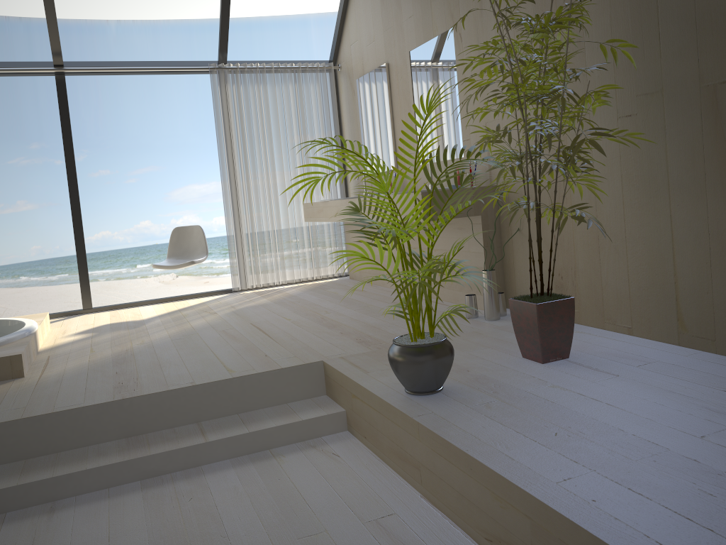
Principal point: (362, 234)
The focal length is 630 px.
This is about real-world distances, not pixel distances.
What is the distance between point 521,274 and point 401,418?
1.76 m

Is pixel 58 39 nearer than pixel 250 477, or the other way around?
pixel 250 477

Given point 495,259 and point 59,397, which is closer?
point 59,397

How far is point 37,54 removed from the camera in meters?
14.3

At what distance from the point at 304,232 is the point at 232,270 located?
0.77m

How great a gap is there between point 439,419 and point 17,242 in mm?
14414

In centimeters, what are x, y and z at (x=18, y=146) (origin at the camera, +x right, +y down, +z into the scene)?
(-775, -198, 1411)

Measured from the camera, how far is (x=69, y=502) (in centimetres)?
236

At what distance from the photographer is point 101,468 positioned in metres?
2.44

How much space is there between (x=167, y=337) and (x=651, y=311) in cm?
283

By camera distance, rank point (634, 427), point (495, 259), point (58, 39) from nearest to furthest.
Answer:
point (634, 427), point (495, 259), point (58, 39)

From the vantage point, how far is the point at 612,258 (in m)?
3.07

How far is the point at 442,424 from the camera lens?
2088mm

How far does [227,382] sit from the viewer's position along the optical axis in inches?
114

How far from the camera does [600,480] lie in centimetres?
160

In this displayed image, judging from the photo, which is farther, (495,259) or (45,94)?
(45,94)

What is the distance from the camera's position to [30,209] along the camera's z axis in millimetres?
14243

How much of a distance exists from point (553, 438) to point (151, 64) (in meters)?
4.90

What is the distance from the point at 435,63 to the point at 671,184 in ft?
7.07

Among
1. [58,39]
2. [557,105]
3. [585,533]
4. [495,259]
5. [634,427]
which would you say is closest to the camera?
[585,533]

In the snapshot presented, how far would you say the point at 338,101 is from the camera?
20.4ft

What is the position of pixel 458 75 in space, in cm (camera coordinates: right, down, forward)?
(63, -106, 417)

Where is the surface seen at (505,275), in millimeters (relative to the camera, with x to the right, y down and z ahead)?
(890, 255, 3912)
